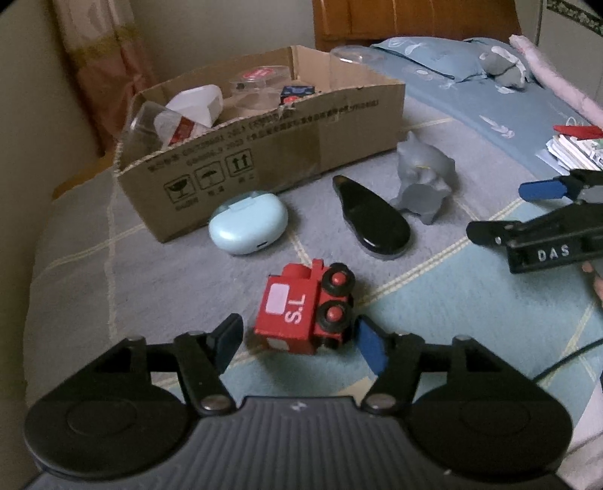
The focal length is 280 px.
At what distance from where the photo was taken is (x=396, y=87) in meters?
0.204

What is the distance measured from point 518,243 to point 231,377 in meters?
0.182

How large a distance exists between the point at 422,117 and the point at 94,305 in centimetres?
42.0

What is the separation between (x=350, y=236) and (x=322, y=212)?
32 millimetres

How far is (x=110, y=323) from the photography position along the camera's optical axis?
0.568ft

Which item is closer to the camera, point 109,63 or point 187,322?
point 187,322

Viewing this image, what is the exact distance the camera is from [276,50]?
34.2 centimetres

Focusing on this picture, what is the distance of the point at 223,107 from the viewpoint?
1.115ft

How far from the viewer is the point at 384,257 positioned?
7.46 inches

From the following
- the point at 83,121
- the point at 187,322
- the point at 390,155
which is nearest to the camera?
the point at 187,322

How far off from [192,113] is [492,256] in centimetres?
31.0

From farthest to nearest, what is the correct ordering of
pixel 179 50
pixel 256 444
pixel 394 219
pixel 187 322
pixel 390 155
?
pixel 179 50 → pixel 390 155 → pixel 394 219 → pixel 187 322 → pixel 256 444

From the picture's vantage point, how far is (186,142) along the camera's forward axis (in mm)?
164

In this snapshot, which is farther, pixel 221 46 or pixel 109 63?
pixel 221 46

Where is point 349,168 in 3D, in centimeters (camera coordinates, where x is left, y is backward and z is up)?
(-4.6, -25.1, 7.9)

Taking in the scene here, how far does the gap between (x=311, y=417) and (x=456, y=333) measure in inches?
5.53

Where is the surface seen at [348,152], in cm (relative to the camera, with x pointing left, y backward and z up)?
(-4.4, -23.8, 9.0)

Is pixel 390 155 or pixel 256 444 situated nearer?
pixel 256 444

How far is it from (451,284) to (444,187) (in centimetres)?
6.8

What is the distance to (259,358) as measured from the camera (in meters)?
0.157

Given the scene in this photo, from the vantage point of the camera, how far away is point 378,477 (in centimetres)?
3.5

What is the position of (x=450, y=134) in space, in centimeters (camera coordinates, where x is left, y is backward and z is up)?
(-18.6, -29.0, 14.6)

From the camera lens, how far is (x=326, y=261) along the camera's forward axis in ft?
0.636
